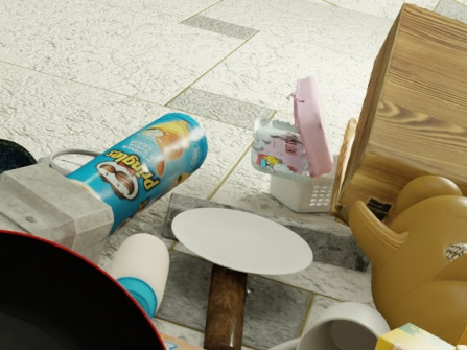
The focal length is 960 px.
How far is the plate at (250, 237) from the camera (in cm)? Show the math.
Edge pixels: (172, 221), (312, 262)
Physical size across the view ~ 13.6 cm
Size in the image = sqrt((312 - 172)**2 + (262 - 221)**2) = 146 px
Distance = focal length * physical size / size in the image = 960 * 13.6 / 146 = 89.4 cm
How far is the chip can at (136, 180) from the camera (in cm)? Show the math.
Edge pixels: (97, 197), (199, 124)
Physical size across the view ~ 12.7 cm
Size in the image = sqrt((199 - 97)**2 + (197 - 124)**2) = 125 px
Distance = focal length * physical size / size in the image = 960 * 12.7 / 125 = 97.5 cm
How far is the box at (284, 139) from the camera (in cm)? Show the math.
Edge pixels: (302, 78), (302, 177)
Physical size across the view ~ 11.8 cm
Size in the image = 177 - 78 = 99 px
Distance = focal length * physical size / size in the image = 960 * 11.8 / 99 = 114.4 cm
